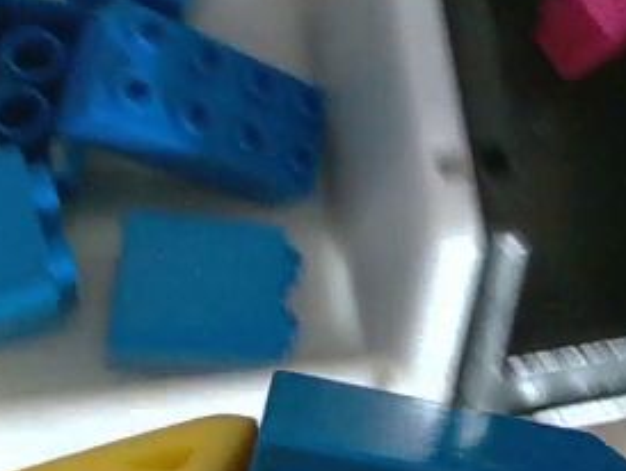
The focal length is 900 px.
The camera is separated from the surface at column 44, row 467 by 82 mm.
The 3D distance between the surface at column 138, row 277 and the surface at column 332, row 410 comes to 139 mm.
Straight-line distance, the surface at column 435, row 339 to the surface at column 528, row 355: 29 mm.
